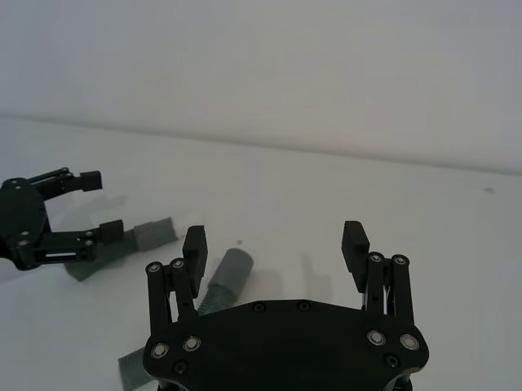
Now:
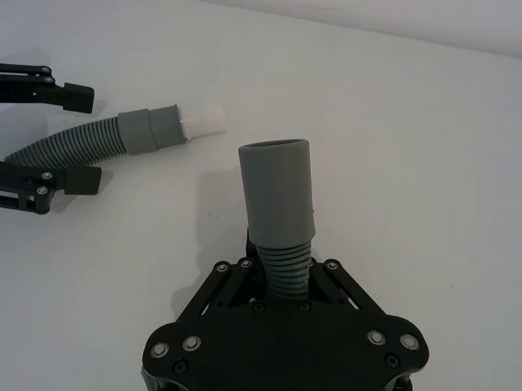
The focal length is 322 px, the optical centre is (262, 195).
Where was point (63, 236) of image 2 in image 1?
[84, 322]
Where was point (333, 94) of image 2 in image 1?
[258, 217]
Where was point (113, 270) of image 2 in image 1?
[115, 341]
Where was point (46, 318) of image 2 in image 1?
[72, 375]
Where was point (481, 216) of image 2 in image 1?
[343, 288]
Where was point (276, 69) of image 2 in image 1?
[223, 203]
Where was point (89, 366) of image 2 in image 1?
out of view
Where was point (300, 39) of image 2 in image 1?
[240, 181]
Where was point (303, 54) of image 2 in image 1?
[242, 191]
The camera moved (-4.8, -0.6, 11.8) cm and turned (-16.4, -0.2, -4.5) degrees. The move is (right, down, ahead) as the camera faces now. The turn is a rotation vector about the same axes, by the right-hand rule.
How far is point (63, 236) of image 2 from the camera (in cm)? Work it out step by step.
Match in image 1: (84, 322)
Lens distortion: small
Corrected for the turn = (84, 322) rotated by (16.4, 0.2, 4.5) degrees = (91, 211)
Parallax in x = 91 - 63 = 28 px
Pixels from centre = 91 - 262 = -171 px
Depth = (focal length * move right - pixels from centre * move ahead) / parallax = (322 * (-4.8) - (-171) * 11.8) / 28 = (-1545.6 - (-2017.8)) / 28 = 472.2 / 28 = 16.9 cm
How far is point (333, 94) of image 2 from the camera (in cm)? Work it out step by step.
Match in image 1: (258, 217)
Lens distortion: small
Corrected for the turn = (258, 217) rotated by (16.4, 0.2, 4.5) degrees = (261, 123)
Parallax in x = 261 - 333 = -72 px
Pixels from centre = 261 - 262 = -1 px
Depth = (focal length * move right - pixels from centre * move ahead) / parallax = (322 * (-4.8) - (-1) * 11.8) / (-72) = (-1545.6 - (-11.8)) / (-72) = -1533.8 / (-72) = 21.3 cm
